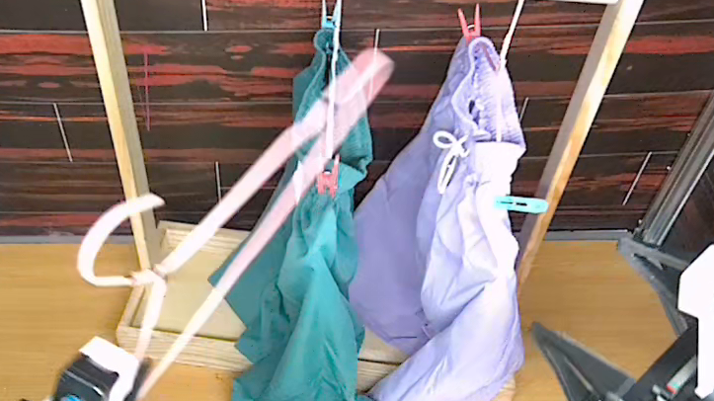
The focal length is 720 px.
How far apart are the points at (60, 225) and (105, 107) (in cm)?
44.6
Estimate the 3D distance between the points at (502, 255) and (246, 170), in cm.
31.1
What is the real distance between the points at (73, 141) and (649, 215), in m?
0.945
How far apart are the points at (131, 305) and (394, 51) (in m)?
0.511
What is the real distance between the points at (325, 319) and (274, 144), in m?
0.292
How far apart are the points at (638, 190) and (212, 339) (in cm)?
73.8
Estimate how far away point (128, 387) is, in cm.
47.6
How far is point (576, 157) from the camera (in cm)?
77.9
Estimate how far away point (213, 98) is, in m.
1.029
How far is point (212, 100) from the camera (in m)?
1.030
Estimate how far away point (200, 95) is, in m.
1.014
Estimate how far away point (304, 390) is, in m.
0.870
